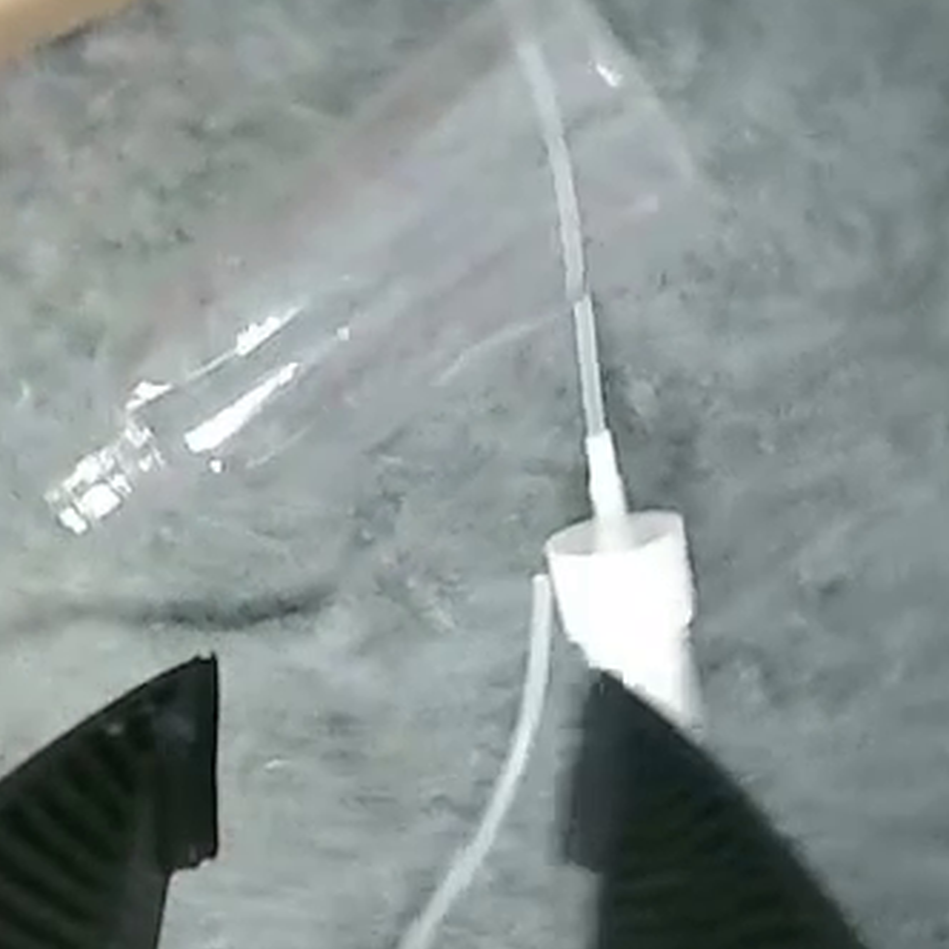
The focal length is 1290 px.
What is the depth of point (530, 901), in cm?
25.9
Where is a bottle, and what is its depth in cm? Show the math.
Position in the image: (321, 315)
Endpoints: (87, 533), (634, 68)
Size in pixels = sqrt((634 - 87)**2 + (533 - 68)**2) = 718 px
Actual size ~ 12.7 cm
Depth = focal length * actual size / size in pixels = 1290 * 12.7 / 718 = 22.8 cm
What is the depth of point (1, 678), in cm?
25.3
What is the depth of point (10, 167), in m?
0.225
